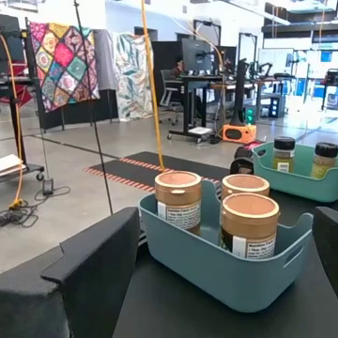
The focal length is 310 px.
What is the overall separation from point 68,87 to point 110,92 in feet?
2.825

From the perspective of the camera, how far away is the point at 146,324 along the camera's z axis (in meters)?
0.307

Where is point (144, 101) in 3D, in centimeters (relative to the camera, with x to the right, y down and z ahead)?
(-48.4, -136.9, 621.3)

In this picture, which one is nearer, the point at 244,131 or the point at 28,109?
the point at 244,131

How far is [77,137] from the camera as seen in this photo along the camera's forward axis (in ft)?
16.268

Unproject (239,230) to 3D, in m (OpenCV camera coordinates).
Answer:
(0.070, 0.060, 0.292)

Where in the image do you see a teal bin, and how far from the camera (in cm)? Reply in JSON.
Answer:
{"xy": [307, 178], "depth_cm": 57.2}

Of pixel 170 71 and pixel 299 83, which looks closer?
pixel 170 71

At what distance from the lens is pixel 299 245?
0.314 metres

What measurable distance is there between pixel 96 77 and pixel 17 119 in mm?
2990

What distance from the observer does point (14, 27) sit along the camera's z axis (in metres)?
2.493

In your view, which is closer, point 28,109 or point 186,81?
point 186,81

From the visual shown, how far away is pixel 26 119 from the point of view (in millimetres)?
5003

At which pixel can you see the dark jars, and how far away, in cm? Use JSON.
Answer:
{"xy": [325, 159], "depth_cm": 58.1}

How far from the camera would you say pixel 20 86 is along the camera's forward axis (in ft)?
8.594

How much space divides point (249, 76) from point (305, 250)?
489.4 cm

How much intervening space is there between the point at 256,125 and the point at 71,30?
3.328 metres

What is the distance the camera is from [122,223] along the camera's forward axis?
9.3 cm

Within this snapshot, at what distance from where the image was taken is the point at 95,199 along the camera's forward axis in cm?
270.5
